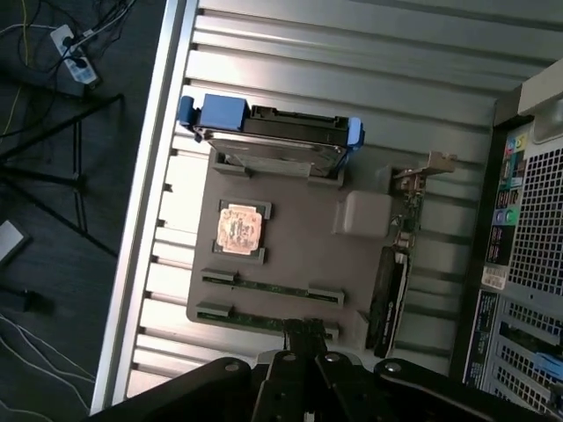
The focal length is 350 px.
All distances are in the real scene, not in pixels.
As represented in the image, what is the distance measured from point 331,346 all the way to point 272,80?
0.951 ft

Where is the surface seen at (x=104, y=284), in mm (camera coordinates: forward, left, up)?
(1233, 631, -247)

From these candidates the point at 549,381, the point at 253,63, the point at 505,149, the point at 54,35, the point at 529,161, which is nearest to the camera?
the point at 549,381

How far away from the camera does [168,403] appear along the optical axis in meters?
0.08

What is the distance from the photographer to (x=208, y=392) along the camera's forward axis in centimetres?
8.7

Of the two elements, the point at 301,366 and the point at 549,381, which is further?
the point at 549,381

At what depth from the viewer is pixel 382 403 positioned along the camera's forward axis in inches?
3.09

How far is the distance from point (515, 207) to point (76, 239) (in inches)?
52.65

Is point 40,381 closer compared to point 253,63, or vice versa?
point 253,63

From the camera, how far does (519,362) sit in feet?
0.97

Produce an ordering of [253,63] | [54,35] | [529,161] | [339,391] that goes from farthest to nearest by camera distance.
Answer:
[54,35] > [253,63] > [529,161] > [339,391]

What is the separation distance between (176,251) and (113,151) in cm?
101.2

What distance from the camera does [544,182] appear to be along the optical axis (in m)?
0.28

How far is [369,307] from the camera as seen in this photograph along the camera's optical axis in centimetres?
35.4

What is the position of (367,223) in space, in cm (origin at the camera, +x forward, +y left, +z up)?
(22.4, -5.6, -0.5)

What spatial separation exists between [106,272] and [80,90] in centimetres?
65.7

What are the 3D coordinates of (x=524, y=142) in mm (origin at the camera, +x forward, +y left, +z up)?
(311, -222, 66)

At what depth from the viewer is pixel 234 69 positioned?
1.239 ft

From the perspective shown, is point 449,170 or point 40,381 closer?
point 449,170

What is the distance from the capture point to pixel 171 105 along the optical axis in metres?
0.38

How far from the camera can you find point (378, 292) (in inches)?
12.28

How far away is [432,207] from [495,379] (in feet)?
0.56
